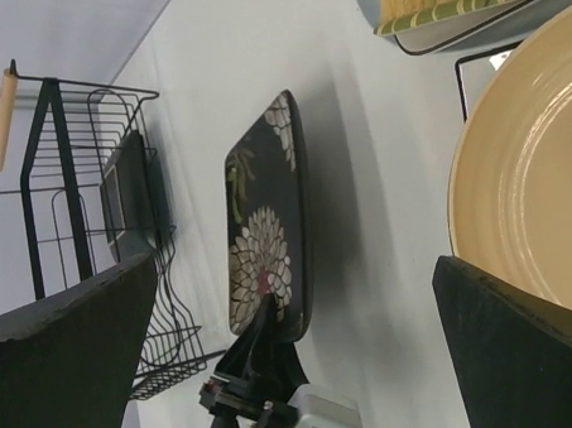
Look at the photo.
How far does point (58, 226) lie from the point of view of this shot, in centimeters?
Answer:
94.0 cm.
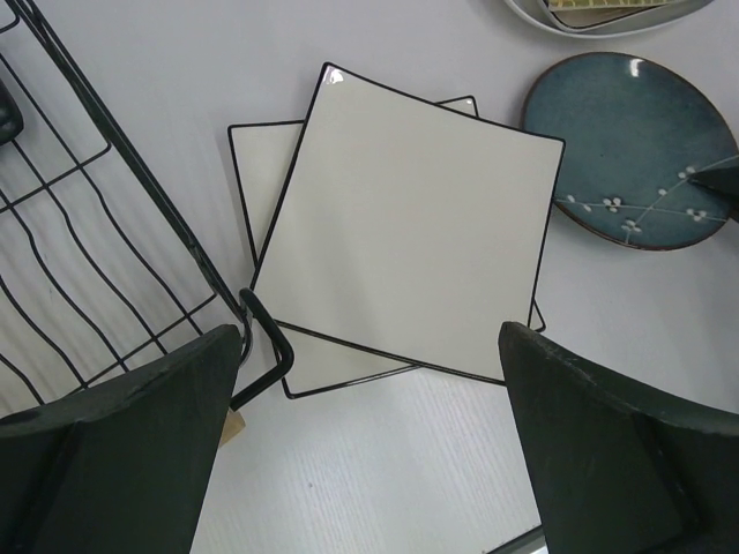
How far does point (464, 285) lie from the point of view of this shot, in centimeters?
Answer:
37.2 cm.
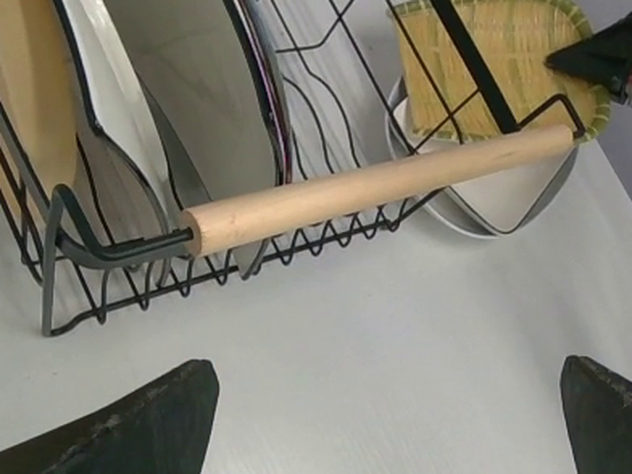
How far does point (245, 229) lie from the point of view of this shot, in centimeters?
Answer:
24.5 cm.
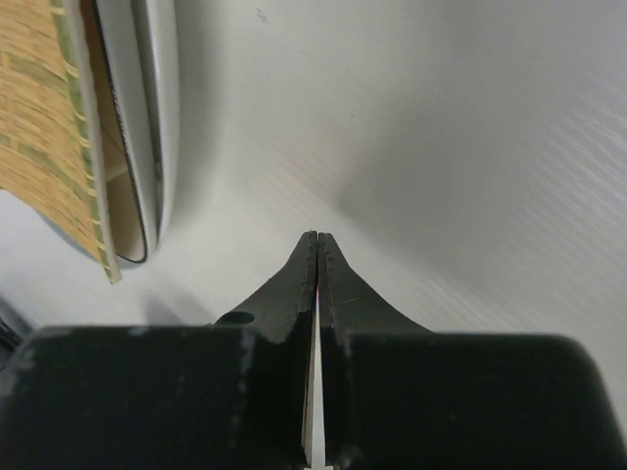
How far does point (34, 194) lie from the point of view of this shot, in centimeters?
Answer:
24.0 cm.
